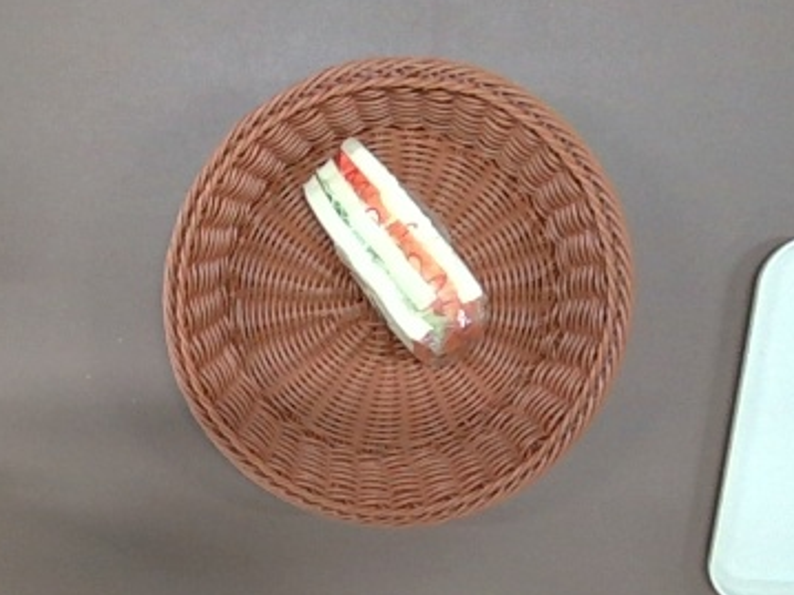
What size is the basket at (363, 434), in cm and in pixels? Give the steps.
Physical size: about 29.0 cm
Edges: (341, 519), (455, 64)
Apparent size = sqrt((455 - 341)^2 + (519 - 64)^2) = 469 px
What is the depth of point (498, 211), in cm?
55.8
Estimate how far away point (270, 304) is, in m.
0.59
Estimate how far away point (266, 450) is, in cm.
58.2
